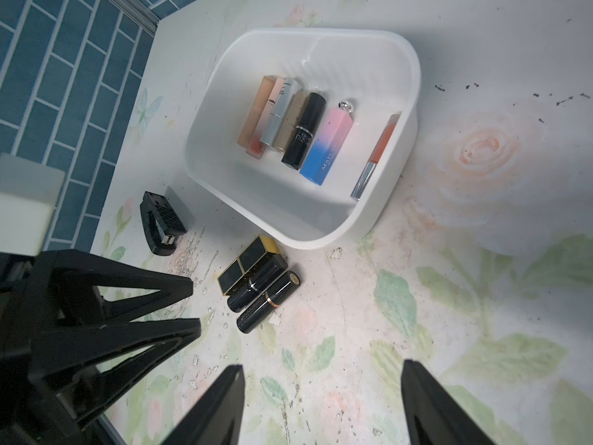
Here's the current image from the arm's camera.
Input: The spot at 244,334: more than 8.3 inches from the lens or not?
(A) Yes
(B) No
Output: A
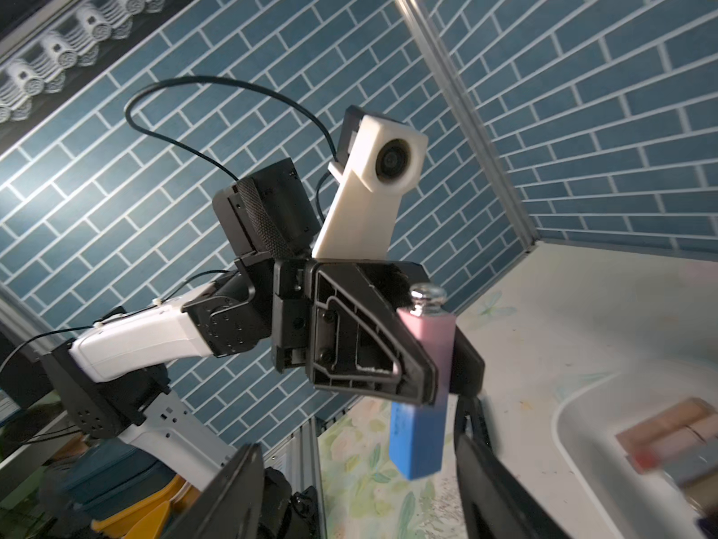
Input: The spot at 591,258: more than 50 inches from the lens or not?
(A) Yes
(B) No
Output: B
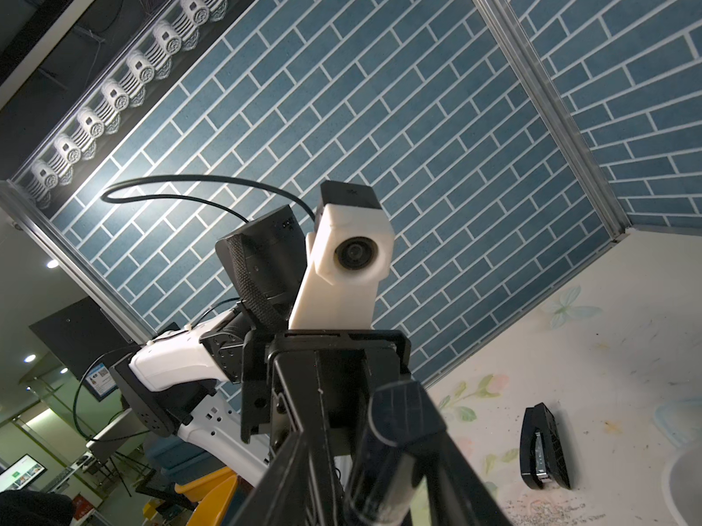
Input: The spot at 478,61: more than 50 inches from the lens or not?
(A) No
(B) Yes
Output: A
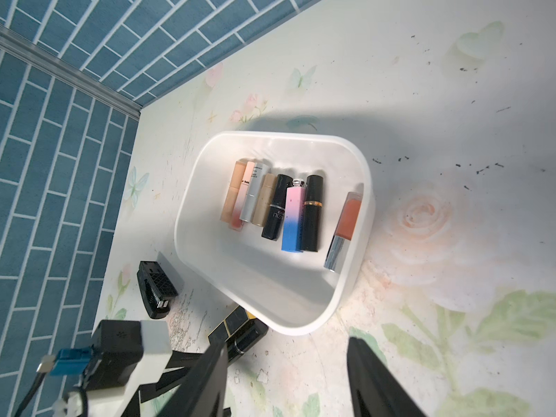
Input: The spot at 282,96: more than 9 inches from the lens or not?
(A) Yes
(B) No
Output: A
